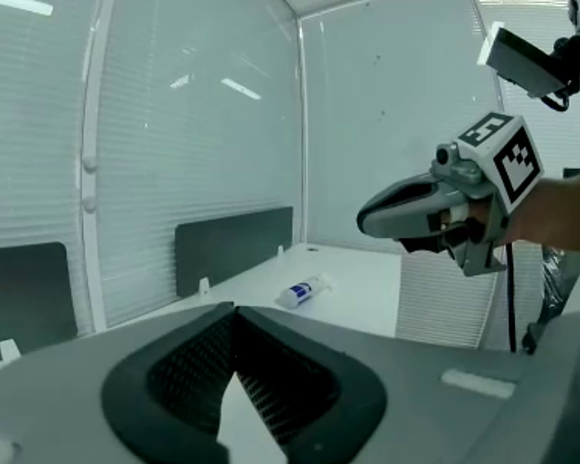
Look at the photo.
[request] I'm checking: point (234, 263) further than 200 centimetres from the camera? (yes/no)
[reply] no
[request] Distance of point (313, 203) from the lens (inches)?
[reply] Around 57.3 inches.
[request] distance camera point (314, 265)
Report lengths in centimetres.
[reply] That's 108.9 centimetres.
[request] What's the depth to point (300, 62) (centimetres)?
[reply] That's 127.8 centimetres.
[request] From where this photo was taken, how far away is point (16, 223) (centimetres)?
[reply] It's roughly 26.0 centimetres from the lens.
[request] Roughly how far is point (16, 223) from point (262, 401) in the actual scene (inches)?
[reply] approx 21.0 inches
